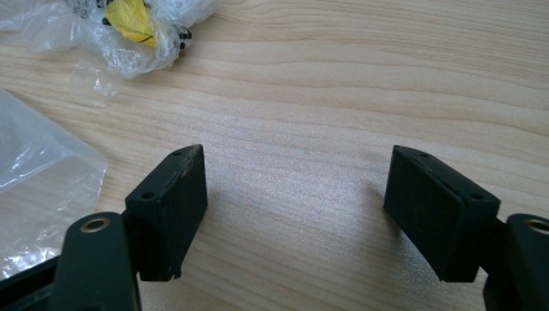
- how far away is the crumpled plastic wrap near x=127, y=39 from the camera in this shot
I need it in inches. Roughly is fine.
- The depth of the crumpled plastic wrap near x=127, y=39 is 5 in.
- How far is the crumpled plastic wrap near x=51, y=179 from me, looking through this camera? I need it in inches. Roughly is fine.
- The crumpled plastic wrap near x=51, y=179 lies at roughly 4 in from the camera.
